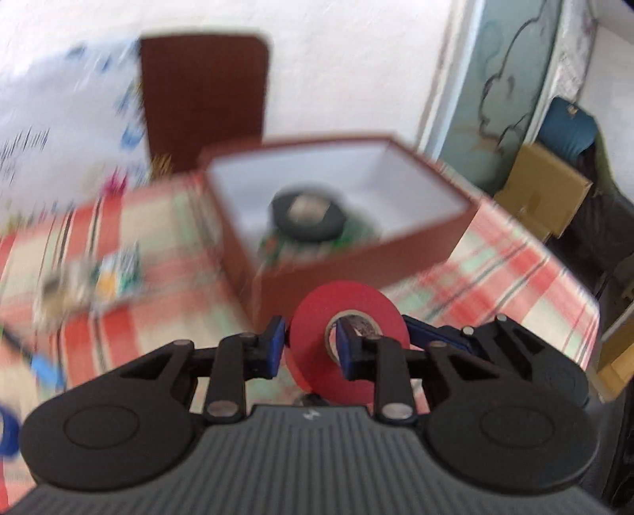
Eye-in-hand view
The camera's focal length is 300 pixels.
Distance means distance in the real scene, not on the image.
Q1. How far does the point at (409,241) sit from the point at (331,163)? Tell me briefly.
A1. Looks like 18.4 centimetres.

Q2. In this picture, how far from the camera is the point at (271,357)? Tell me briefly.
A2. It's about 9.5 centimetres away.

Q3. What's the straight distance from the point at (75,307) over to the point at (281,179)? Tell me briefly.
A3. I get 28.0 centimetres.

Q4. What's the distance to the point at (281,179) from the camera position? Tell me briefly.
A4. Approximately 36.3 centimetres.

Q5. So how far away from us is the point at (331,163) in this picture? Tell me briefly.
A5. I'd estimate 38.6 centimetres.

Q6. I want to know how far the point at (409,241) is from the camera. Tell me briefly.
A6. The camera is 25.2 centimetres from the point at (409,241).

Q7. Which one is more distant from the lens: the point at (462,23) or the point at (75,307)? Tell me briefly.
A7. the point at (462,23)

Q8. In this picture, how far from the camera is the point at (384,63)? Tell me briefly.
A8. About 52.6 centimetres from the camera.

